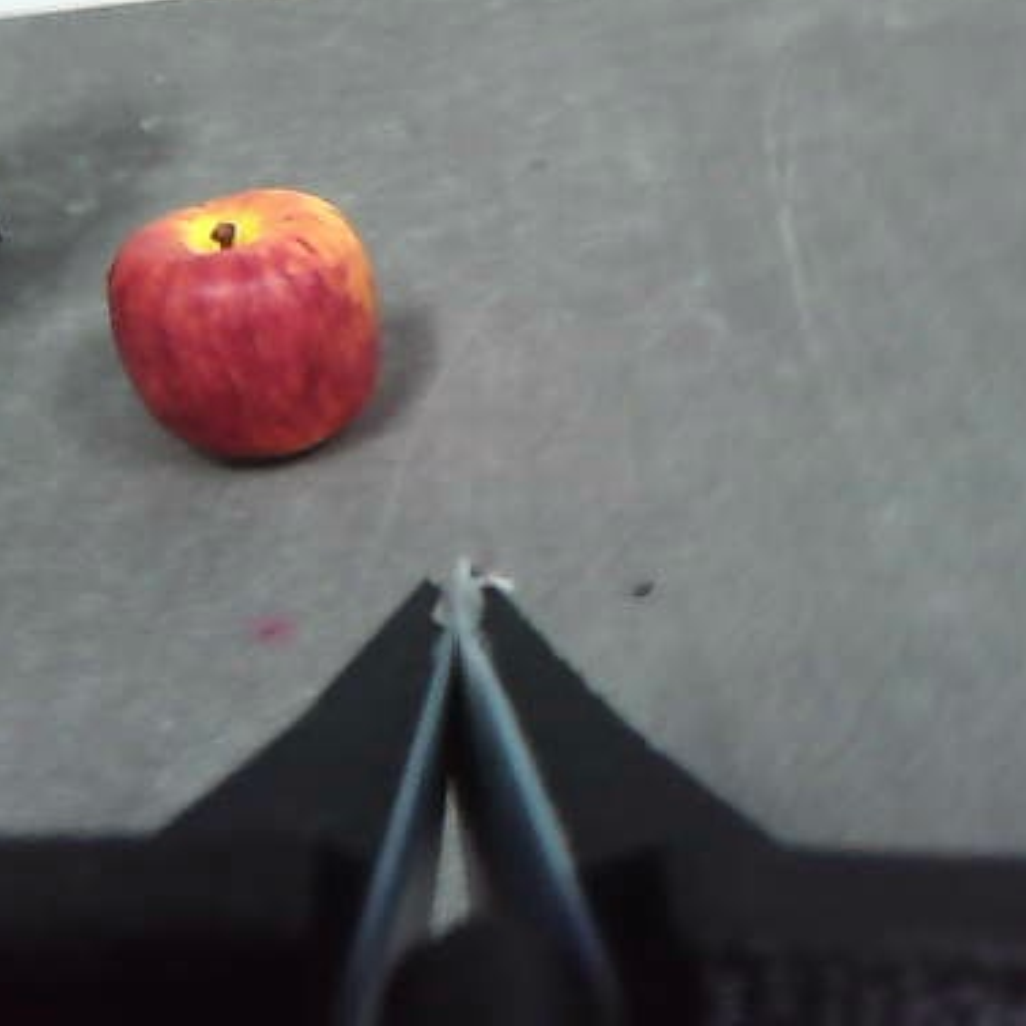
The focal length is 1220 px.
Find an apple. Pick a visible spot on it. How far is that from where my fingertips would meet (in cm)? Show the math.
Where the fingertips would meet: at (480, 663), depth ≈ 12.3 cm
Apple: at (240, 292), depth ≈ 31.2 cm
Forward = object depth - fingertip depth = 31.2 - 12.3 = 18.9 cm
Right of the fingertips ≈ -6.0 cm
Down from the fingertips ≈ -4.9 cm
Distance = √(forward² + right² + down²) = √(18.9² + (-6.0)² + (-4.9)²) = 20.4 cm
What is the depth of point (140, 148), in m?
0.546
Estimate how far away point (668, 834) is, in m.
0.081
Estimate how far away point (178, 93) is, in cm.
59.6
